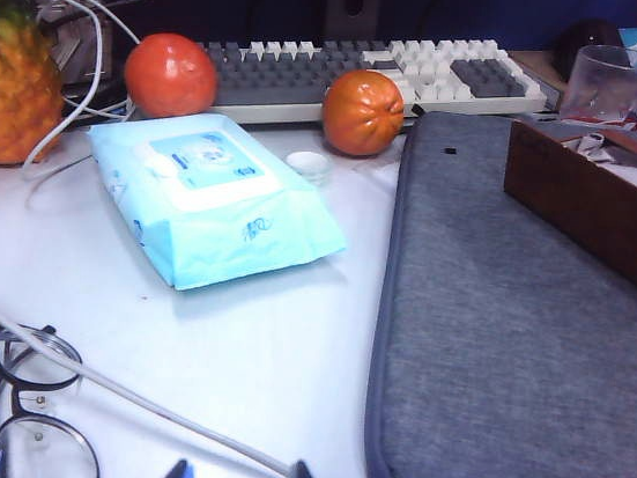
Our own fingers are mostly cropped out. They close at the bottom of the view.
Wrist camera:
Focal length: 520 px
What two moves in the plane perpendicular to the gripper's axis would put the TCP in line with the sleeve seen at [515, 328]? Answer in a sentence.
The alignment correction needed for the sleeve seen at [515, 328] in the tool frame is 12.7 cm to the right and 9.1 cm down.
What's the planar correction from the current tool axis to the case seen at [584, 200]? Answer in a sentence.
Aligning the claw with the case seen at [584, 200] in gripper coordinates takes 18.9 cm to the right and 4.9 cm down.
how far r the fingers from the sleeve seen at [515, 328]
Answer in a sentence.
The distance separating the sleeve seen at [515, 328] from the fingertips is 22.9 cm.
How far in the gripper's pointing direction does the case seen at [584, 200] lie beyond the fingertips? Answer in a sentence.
Only counting the approach direction, the case seen at [584, 200] is forward of the fingertip plane by 24.3 cm.
